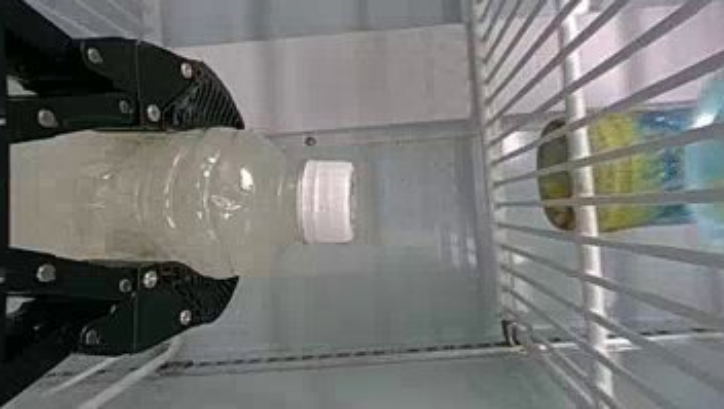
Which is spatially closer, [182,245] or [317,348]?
[182,245]

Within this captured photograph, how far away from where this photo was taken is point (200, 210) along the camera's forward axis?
0.14 m

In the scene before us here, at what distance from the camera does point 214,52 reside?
1.286ft

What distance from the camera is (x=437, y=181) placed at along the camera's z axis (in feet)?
1.32

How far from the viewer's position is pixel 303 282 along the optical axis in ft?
1.34

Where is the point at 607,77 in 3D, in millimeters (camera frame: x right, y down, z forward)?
(210, -109, 366)

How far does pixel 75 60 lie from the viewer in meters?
0.12

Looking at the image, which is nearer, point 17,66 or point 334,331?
point 17,66

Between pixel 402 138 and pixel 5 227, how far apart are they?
333mm

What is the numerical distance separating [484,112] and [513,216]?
95mm

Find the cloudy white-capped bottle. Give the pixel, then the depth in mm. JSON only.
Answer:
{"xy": [177, 196], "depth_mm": 142}

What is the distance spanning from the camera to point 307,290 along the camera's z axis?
40.8 cm

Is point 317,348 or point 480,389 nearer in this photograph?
point 480,389

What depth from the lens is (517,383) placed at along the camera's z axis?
28.8cm

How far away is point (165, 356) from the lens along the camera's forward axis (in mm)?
370

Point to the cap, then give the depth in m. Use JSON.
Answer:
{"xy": [328, 202], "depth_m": 0.153}

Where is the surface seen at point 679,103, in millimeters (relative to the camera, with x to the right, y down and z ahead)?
(274, -87, 366)

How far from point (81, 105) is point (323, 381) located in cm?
26.1

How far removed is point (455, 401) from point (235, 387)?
0.521ft
